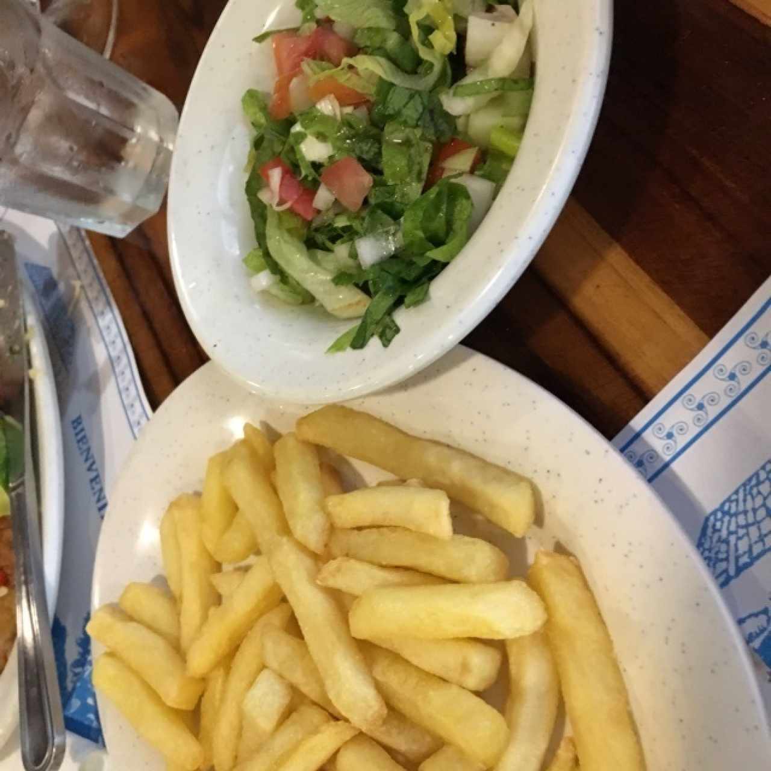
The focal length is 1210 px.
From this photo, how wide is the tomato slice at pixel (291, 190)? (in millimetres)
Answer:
10 mm
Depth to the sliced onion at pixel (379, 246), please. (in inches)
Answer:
16.1 in
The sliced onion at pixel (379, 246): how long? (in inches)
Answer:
0.6 in
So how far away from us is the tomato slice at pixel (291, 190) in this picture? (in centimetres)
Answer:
43.5 cm
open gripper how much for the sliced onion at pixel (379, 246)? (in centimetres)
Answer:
1.0 cm
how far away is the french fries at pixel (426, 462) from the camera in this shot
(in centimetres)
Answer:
39.7 cm
